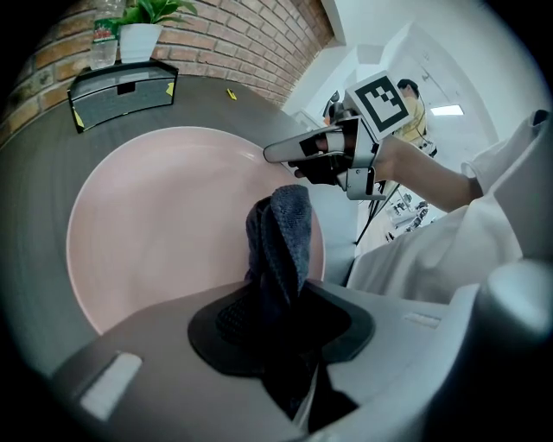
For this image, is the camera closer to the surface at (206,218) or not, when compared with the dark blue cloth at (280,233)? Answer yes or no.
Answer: no
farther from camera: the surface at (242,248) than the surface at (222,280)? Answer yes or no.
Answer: yes
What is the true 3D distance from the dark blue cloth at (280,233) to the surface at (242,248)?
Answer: about 2.2 inches
